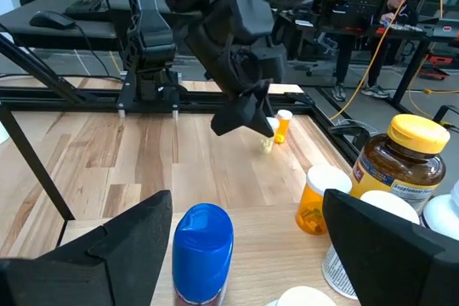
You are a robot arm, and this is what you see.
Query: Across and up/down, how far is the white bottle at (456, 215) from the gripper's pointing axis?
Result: In the tool frame, pointing the fingers straight at the white bottle at (456, 215) calls for a shift of 6.2 in right and 2.2 in down.
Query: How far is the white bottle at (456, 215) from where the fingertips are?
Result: The distance from the fingertips to the white bottle at (456, 215) is 7.2 in.
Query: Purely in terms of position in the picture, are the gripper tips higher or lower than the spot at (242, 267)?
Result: In the picture, the gripper tips appear higher than the spot at (242, 267).
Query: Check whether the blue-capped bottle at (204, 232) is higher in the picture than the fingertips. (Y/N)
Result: N.
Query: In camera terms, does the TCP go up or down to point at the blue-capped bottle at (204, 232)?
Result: For pointing at the blue-capped bottle at (204, 232), the required shift in the wrist image is down.
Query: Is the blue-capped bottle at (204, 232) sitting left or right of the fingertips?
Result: Compared with the jaws, the blue-capped bottle at (204, 232) is off to the left.
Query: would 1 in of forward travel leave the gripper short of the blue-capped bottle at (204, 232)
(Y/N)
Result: Y
